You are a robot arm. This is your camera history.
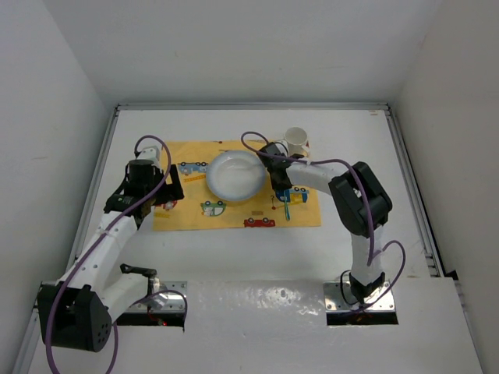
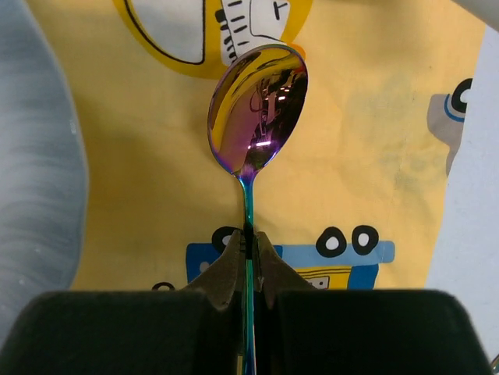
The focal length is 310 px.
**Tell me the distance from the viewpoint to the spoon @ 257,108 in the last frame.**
About 12.2 cm.

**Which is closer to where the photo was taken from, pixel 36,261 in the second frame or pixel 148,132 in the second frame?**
Pixel 36,261 in the second frame, by the look of it.

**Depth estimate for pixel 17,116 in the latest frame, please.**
9.1 cm, roughly.

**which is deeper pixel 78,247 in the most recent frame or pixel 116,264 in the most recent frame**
I'd go with pixel 116,264 in the most recent frame.

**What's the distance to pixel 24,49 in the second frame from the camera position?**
8.4 cm from the camera.

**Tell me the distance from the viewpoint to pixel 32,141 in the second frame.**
The camera is 9.3 cm from pixel 32,141 in the second frame.

